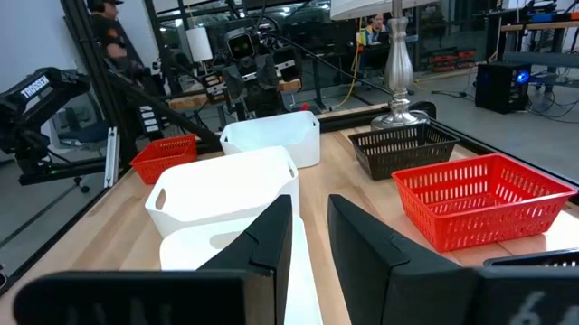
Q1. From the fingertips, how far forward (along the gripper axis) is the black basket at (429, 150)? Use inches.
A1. Around 14.3 inches

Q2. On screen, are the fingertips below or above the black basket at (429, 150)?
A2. Below

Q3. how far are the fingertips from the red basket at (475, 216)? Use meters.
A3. Around 0.282 meters

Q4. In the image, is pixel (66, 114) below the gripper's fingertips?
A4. No

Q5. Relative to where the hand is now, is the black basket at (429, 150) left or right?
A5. Right

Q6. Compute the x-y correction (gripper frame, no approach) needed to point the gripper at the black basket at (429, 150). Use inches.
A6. Right by 8.7 inches; down by 3.8 inches

